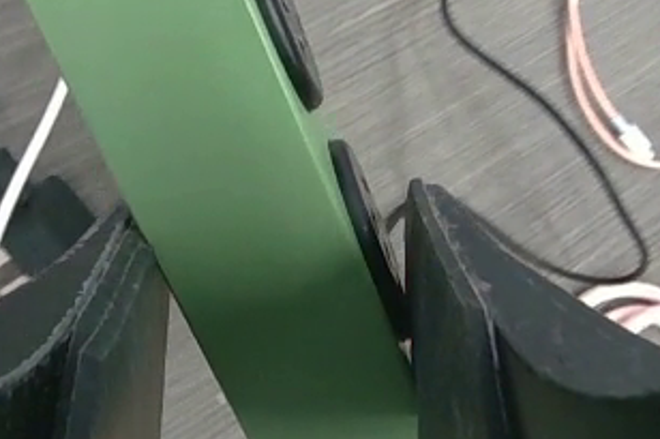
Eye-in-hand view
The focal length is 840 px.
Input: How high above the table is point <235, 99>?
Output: Its height is 20.9 cm.
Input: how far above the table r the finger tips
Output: The drop is 17.3 cm.
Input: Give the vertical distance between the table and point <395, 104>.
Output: It's 0.0 cm up.
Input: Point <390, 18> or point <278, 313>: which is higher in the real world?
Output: It's point <278, 313>.
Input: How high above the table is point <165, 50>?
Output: It's 20.8 cm up.
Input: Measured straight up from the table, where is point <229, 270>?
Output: Its height is 19.6 cm.
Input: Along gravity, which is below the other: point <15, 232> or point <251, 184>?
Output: It's point <15, 232>.
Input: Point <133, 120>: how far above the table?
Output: Its height is 20.2 cm.
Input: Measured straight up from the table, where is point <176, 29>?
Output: It's 21.0 cm up.
